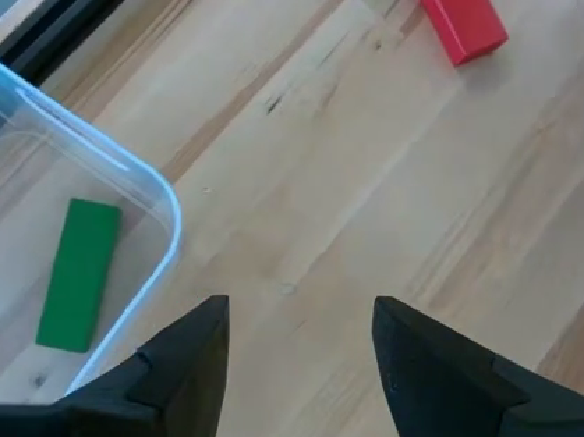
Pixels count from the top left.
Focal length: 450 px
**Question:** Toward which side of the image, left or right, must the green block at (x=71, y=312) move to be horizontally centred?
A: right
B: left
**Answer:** A: right

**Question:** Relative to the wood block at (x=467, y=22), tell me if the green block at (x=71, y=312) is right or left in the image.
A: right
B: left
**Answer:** B: left

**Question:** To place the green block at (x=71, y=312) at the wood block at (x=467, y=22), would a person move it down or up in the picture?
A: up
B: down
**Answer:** A: up

